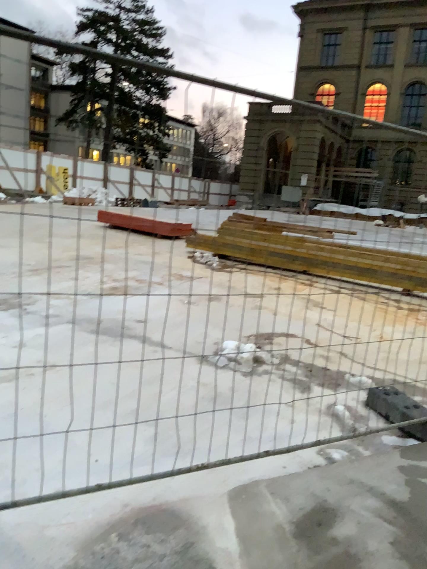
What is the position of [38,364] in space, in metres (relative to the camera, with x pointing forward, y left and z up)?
(3.69, 1.36, -0.67)

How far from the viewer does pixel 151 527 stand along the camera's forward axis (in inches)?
84.4

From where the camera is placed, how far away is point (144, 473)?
2408mm

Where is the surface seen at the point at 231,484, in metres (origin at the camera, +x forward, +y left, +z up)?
(2.49, -0.10, -1.09)

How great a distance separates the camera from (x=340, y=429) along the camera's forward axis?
10.6ft

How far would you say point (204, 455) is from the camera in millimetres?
2592

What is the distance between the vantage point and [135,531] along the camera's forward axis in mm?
2105

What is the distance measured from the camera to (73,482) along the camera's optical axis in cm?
239

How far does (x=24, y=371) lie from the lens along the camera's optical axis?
3.57m

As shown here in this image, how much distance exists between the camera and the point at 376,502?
95.4 inches

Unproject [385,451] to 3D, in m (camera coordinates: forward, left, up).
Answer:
(2.96, -1.08, -1.08)

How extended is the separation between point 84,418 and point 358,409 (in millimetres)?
1996

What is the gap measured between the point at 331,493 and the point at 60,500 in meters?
1.36

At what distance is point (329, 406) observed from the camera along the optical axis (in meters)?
3.54
